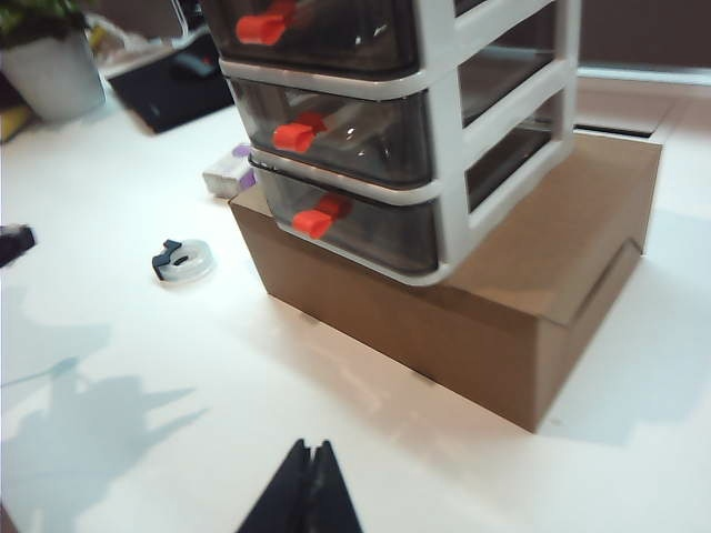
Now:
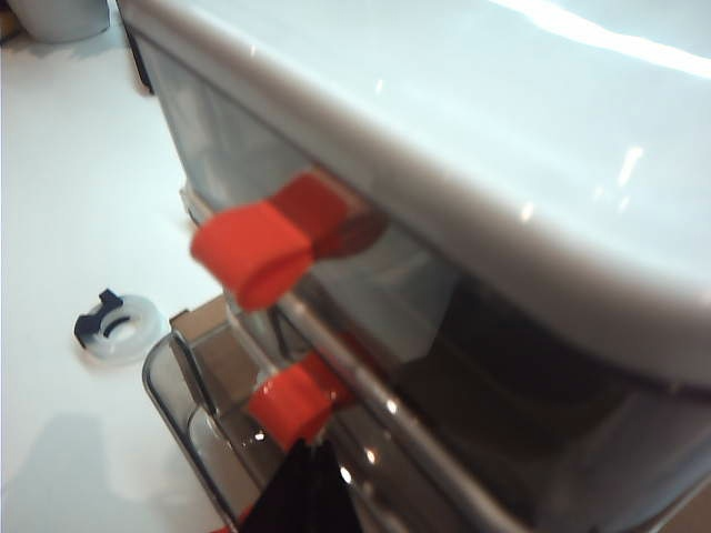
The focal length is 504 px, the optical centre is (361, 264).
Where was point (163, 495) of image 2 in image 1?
[244, 332]
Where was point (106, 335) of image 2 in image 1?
[175, 265]
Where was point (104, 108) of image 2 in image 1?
[122, 149]
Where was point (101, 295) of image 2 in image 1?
[165, 244]
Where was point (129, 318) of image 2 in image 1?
[188, 257]
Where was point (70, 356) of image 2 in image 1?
[153, 285]
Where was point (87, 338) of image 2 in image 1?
[163, 267]
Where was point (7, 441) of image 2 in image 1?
[123, 336]
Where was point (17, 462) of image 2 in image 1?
[135, 344]
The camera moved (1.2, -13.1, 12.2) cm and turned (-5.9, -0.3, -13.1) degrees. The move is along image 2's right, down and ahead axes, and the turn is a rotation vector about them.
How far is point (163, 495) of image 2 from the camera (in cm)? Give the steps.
Match in image 1: (244, 332)
Lens distortion: small
Without the rotation = (244, 332) rotated by (5.9, 0.3, 13.1) degrees = (241, 252)
Shift in y = 252 - 495 = -243 px
Pixels from centre = 252 - 264 = -12 px
Depth = (focal length * move down - pixels from centre * move ahead) / shift = (504 * (-13.1) - (-12) * 12.2) / (-243) = (-6602.4 - (-146.4)) / (-243) = -6456 / (-243) = 26.6 cm
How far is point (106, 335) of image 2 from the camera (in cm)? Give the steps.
Match in image 1: (175, 265)
Lens distortion: small
Without the rotation = (175, 265) rotated by (5.9, 0.3, 13.1) degrees = (187, 171)
Shift in y = 171 - 335 = -164 px
Pixels from centre = 171 - 264 = -93 px
Depth = (focal length * move down - pixels from centre * move ahead) / shift = (504 * (-13.1) - (-93) * 12.2) / (-164) = (-6602.4 - (-1134.6)) / (-164) = -5467.8 / (-164) = 33.3 cm
